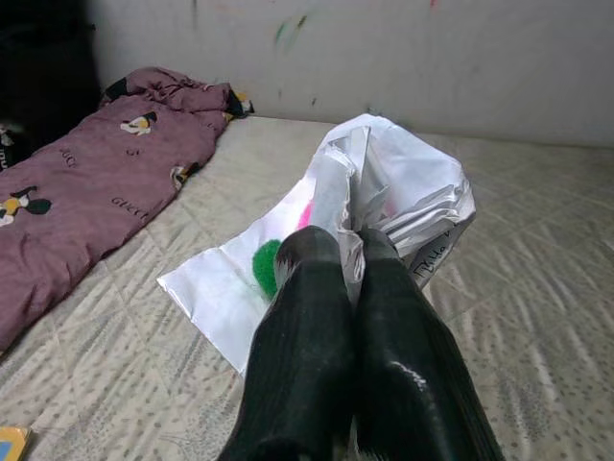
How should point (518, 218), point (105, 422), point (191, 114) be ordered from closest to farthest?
1. point (105, 422)
2. point (518, 218)
3. point (191, 114)

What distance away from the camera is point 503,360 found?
0.535 m

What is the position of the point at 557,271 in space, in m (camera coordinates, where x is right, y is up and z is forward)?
(0.451, -0.084, 0.702)

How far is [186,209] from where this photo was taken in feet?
2.702

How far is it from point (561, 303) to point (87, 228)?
0.833 metres

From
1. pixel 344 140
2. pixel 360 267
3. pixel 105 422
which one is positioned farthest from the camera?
pixel 105 422

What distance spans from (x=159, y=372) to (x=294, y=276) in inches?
19.77

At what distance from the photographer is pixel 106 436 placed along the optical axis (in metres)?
0.433

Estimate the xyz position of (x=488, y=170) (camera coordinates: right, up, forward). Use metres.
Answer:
(0.482, 0.144, 1.035)

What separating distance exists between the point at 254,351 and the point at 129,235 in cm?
74.7

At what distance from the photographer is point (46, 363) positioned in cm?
50.9

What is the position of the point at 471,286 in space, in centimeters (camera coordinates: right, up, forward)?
(27.8, -10.5, 66.1)

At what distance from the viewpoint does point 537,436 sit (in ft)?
1.475

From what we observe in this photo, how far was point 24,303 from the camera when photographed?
554 millimetres

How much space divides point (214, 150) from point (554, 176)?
0.905 m

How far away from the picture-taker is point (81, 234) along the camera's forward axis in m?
0.696

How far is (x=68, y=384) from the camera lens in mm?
485

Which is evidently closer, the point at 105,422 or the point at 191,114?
the point at 105,422

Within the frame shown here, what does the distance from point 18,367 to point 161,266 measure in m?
0.236

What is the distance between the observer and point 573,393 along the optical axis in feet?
1.635

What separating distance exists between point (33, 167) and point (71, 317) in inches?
20.35

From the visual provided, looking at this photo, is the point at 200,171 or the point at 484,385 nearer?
the point at 484,385
